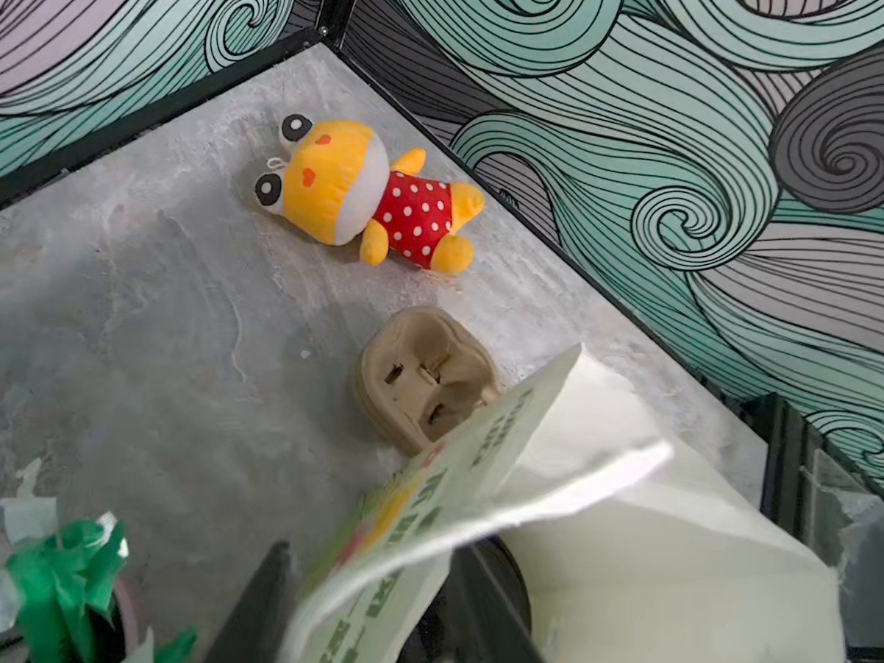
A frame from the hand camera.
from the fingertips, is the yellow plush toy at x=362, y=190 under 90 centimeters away yes
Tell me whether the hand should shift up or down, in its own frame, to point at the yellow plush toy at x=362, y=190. down
